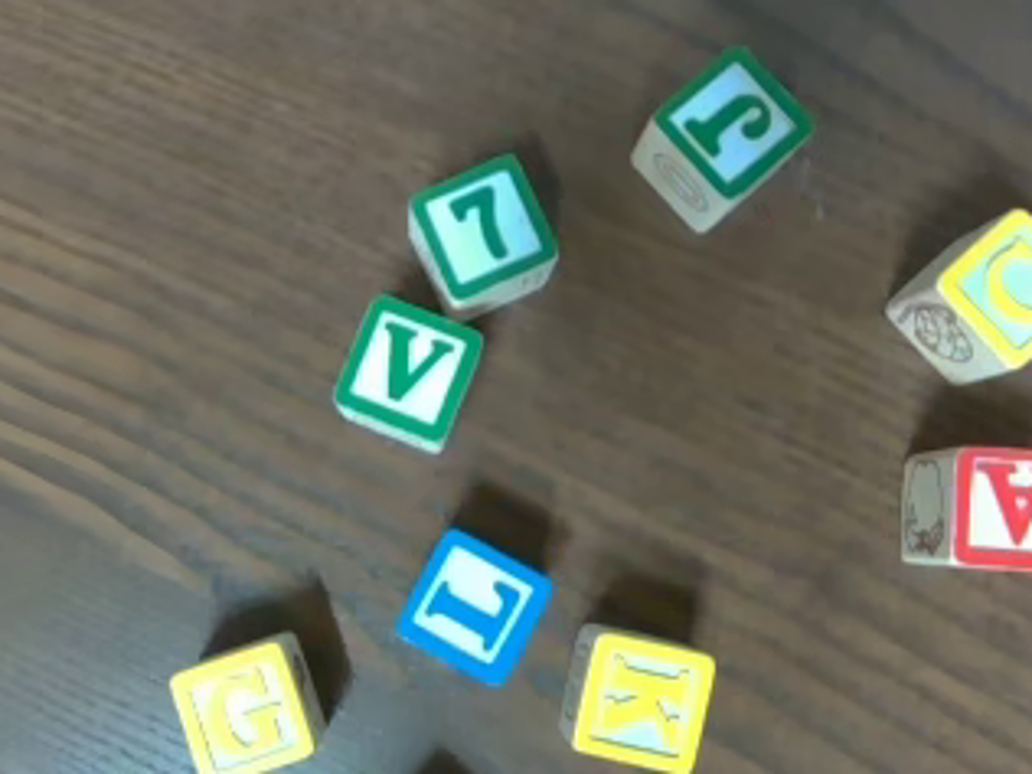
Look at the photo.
If the photo is flipped horizontally, on which side of the yellow block at (243, 693) would the blue cube at (475, 609) appear: right or left? left
Using only one horizontal arrow key, which one, left or right, walks a crosshair from the green block at (409, 367) onto the yellow block at (243, 693)? left
Suppose the photo is turned upside down. Does the yellow block at (243, 693) end up nearer the bottom than the green block at (409, 367)? no
